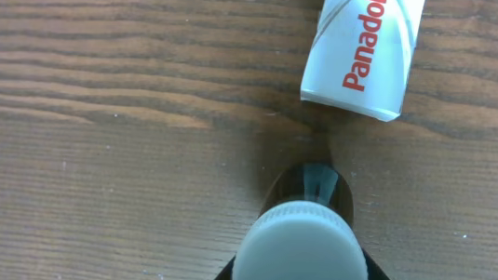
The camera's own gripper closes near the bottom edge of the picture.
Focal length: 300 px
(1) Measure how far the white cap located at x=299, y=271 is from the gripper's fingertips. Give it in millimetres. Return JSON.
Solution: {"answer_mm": 36}
